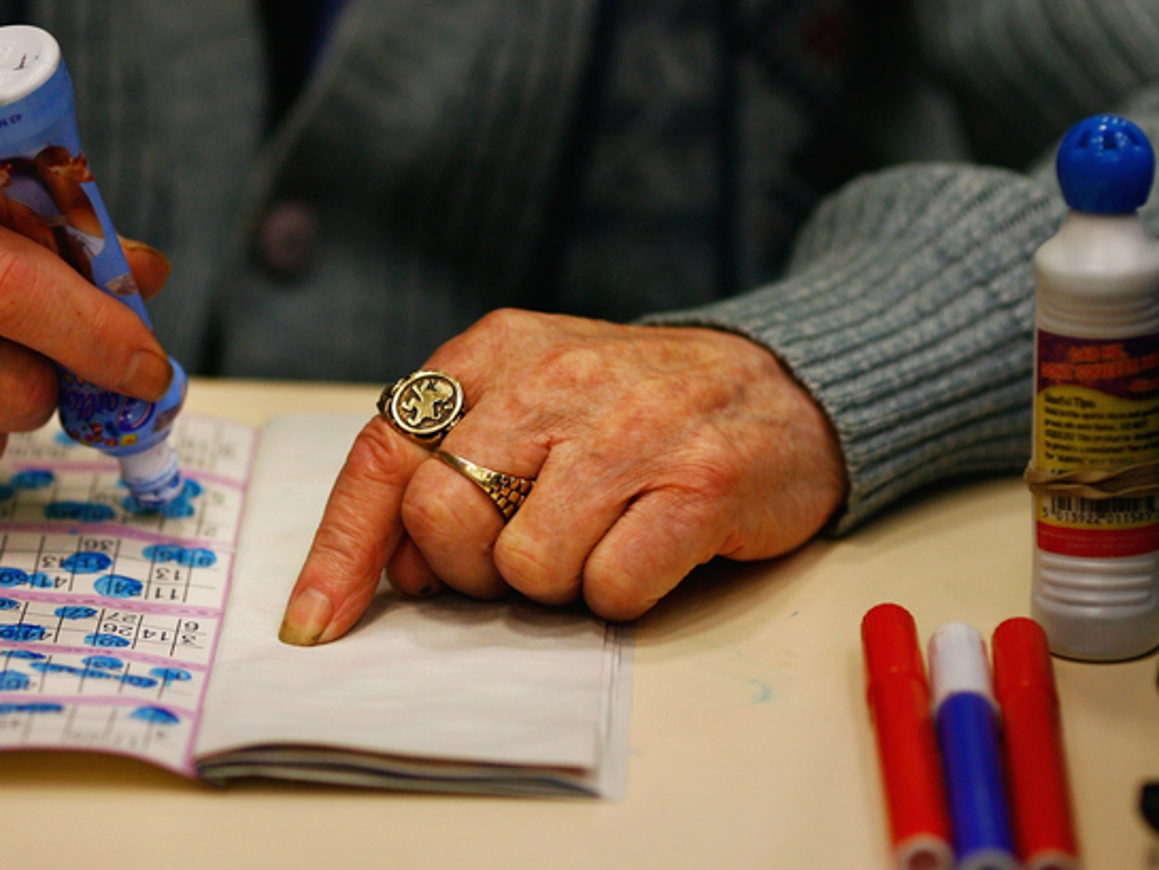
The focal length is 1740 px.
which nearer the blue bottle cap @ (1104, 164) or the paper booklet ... The blue bottle cap
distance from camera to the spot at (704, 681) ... 48 cm
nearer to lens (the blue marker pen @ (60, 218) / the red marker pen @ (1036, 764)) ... The red marker pen
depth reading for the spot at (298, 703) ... 46 cm
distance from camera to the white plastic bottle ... 44 cm
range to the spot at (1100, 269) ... 43 cm
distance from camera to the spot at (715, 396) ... 53 cm
